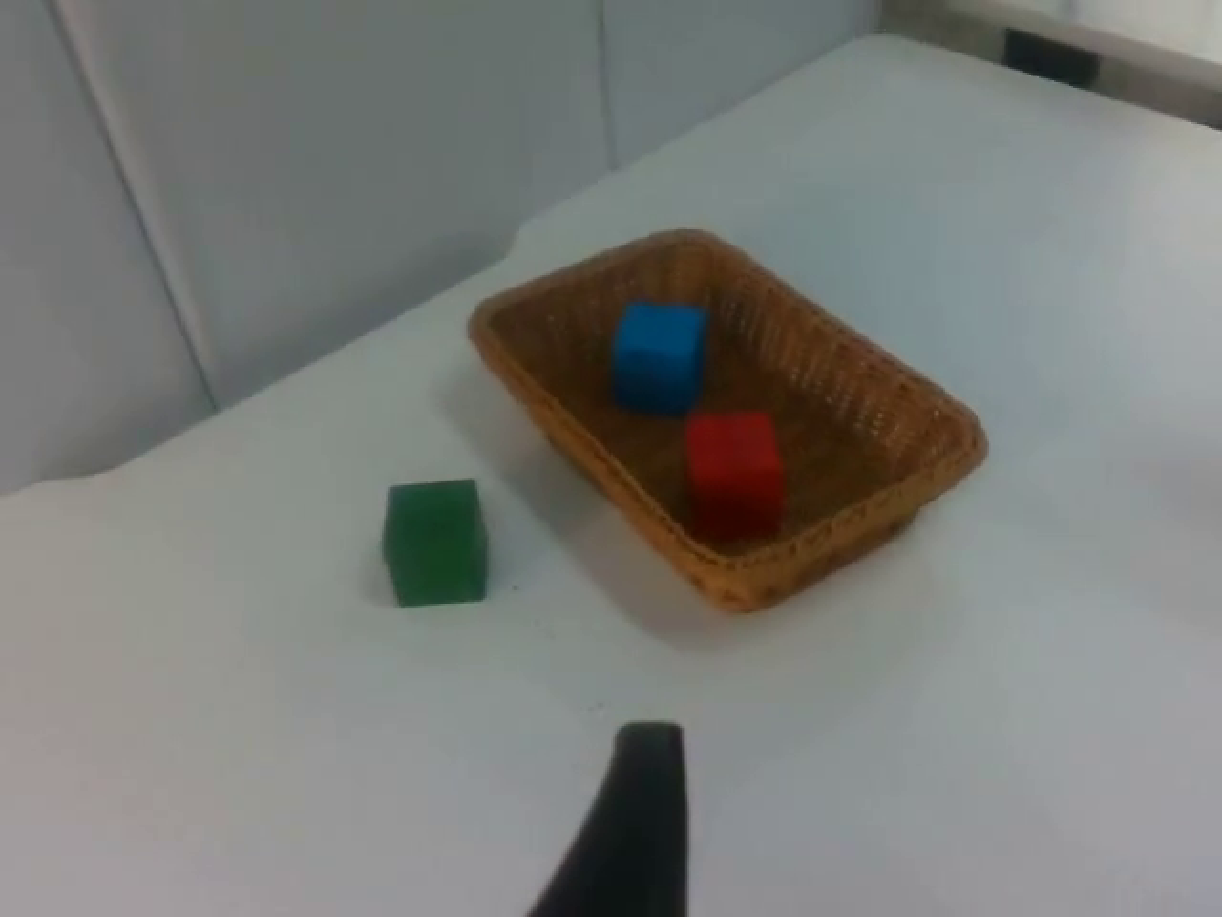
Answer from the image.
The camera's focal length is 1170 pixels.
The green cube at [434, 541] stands 51 mm high.
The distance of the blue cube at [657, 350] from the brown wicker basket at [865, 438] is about 136 mm.
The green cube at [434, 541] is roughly 55 mm across.
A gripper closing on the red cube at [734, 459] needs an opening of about 51 mm.
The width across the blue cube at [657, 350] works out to 56 mm.
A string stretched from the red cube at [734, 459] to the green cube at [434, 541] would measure 167 mm.
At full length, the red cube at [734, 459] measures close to 71 mm.
